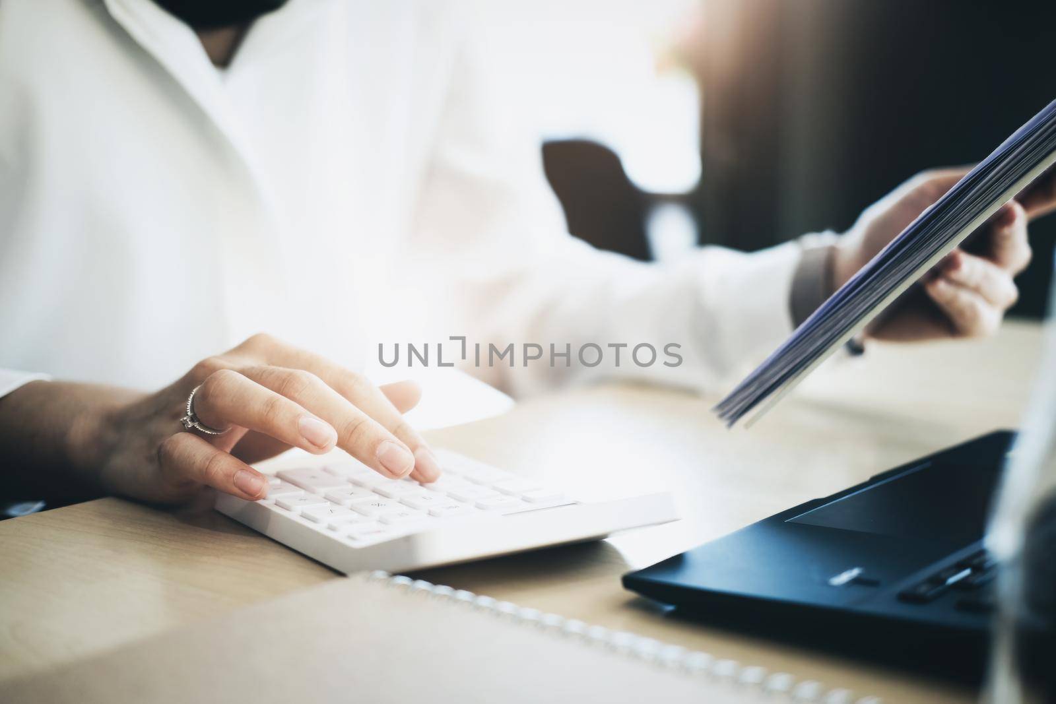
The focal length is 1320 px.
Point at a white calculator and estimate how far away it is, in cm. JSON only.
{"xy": [429, 514], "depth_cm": 52.9}
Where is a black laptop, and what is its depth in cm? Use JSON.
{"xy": [860, 567], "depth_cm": 47.5}
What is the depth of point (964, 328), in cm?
77.1
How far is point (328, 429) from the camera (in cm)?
56.3
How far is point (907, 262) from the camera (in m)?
0.525
